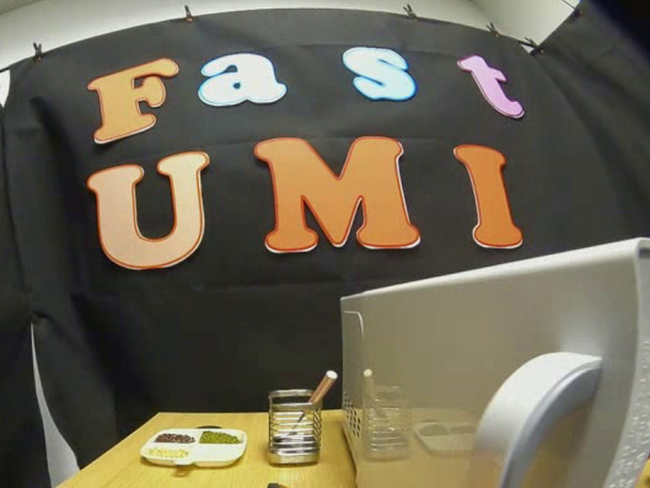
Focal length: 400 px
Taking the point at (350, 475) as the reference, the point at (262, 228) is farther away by 48.1 centimetres.
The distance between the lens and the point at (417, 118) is 104.7 centimetres.
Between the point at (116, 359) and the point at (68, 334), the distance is 15.9 centimetres.
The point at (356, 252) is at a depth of 94.5 centimetres.
